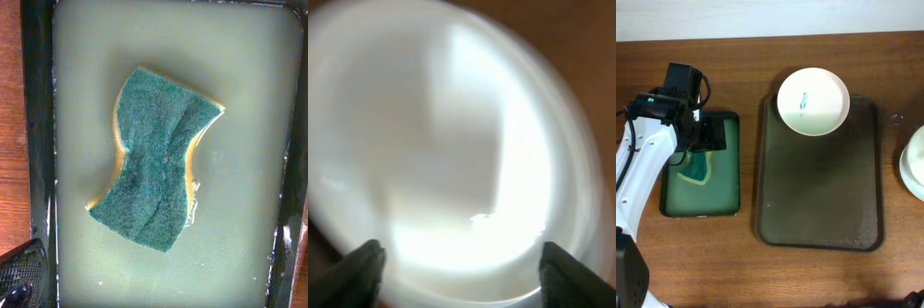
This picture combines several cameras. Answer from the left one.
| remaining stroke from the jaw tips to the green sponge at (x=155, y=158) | 10 centimeters |
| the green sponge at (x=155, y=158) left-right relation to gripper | Left |
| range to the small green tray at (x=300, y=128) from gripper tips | 15 centimeters |
